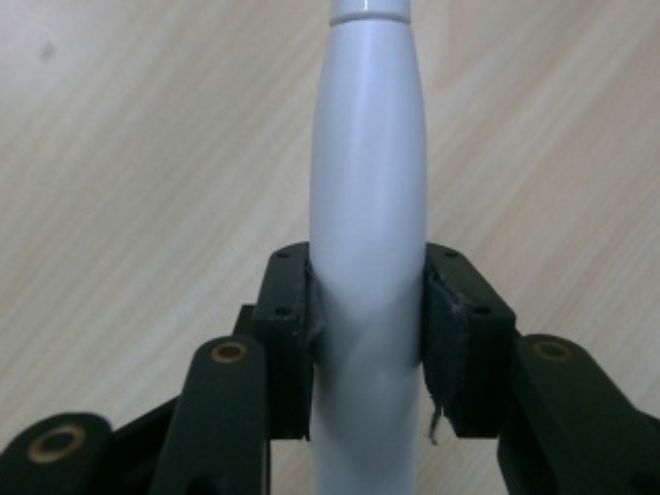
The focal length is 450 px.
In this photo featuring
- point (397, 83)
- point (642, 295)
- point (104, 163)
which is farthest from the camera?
point (104, 163)

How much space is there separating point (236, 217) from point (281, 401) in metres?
0.118

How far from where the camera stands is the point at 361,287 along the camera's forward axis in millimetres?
87

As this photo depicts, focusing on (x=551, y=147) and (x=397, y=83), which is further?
(x=551, y=147)

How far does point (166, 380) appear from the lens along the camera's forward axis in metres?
0.173

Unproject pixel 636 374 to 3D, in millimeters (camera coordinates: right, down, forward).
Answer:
(112, 47, 163)

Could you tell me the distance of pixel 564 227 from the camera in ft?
0.569

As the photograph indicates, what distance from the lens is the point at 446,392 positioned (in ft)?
0.259

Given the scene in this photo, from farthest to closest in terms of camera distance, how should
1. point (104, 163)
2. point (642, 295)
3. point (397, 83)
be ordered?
point (104, 163), point (642, 295), point (397, 83)

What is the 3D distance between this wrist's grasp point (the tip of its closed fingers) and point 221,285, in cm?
8.3

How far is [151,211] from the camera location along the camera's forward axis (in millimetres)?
184

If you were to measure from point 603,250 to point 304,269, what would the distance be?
0.137 meters

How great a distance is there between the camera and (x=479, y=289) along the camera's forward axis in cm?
8.0

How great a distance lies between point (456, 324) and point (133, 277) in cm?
14.6

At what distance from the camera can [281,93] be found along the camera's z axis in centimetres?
19.0

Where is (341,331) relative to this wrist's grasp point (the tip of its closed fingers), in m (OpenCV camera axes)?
(-0.007, 0.009, -0.025)

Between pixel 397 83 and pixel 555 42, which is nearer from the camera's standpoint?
pixel 397 83

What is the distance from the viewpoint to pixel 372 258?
0.282 ft

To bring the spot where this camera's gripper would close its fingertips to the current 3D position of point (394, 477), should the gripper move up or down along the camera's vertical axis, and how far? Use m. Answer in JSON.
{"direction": "down", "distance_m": 0.041}

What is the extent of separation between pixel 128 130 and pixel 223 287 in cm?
8.0

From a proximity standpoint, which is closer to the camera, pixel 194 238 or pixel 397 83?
pixel 397 83

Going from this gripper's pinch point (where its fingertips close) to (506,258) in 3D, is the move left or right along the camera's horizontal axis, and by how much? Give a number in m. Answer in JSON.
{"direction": "right", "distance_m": 0.059}

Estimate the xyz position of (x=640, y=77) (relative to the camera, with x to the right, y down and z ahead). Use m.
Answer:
(0.127, -0.069, 0.182)

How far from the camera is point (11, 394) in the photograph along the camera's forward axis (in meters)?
0.176

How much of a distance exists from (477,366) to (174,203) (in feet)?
0.483

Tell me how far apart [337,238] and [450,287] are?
23 millimetres

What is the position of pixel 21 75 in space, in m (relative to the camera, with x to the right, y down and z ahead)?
(-0.138, -0.077, 0.198)
